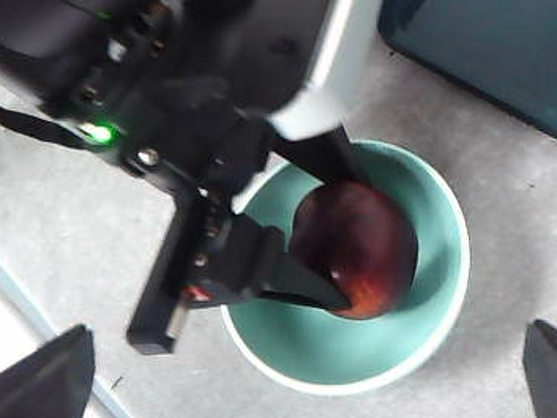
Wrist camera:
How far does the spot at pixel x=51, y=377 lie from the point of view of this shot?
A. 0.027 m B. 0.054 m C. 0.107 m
C
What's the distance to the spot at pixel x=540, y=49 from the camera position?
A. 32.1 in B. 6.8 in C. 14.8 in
C
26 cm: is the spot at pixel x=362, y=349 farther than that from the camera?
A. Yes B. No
A
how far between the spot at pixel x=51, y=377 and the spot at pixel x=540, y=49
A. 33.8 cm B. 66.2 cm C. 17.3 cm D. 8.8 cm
A
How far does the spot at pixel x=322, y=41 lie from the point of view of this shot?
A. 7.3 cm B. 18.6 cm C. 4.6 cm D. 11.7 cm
B
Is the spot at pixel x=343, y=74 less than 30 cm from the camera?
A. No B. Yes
B
